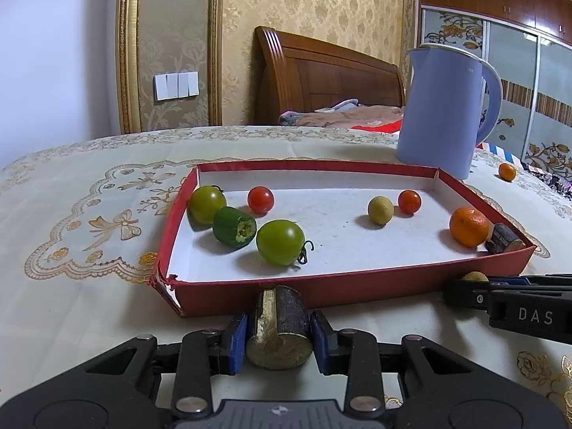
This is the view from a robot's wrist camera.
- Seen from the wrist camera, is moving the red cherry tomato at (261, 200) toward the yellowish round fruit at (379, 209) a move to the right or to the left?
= right
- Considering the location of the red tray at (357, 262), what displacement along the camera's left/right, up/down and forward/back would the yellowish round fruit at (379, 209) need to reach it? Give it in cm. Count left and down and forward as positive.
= +3.3, +4.8, -3.8
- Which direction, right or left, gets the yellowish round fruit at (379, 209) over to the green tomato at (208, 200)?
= left
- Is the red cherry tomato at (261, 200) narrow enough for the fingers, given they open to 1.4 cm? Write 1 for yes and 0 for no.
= 0
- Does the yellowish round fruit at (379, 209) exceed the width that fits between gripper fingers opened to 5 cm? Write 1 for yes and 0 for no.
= 0
